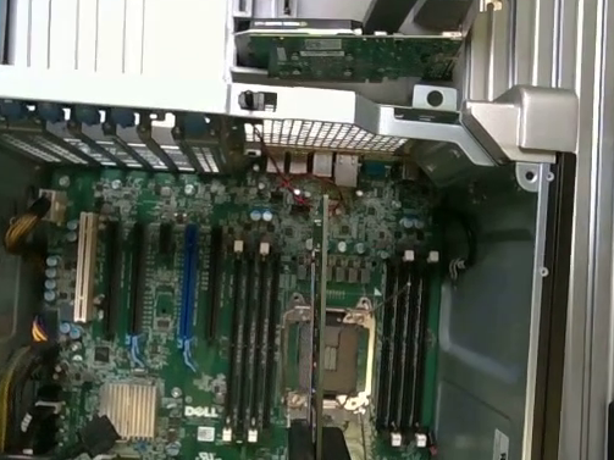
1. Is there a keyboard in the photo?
No, there is no keyboard in view.
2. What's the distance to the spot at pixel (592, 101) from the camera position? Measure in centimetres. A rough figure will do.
45
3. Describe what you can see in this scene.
The photo looks down into an open metal computer case with a green Dell motherboard inside. A row of expansion slots, including a blue one, sits on the left, and long black memory slots flank the processor socket. Another green circuit board is visible at the top, and a thin upright piece crosses the view in front of the processor area.
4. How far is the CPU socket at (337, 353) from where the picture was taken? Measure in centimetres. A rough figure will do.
39
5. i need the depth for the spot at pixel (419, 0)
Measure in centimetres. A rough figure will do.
41
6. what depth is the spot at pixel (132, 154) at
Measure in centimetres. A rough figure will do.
33
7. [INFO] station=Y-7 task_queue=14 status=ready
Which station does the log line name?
The log line names station Y-7.
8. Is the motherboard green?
Yes, it is green.
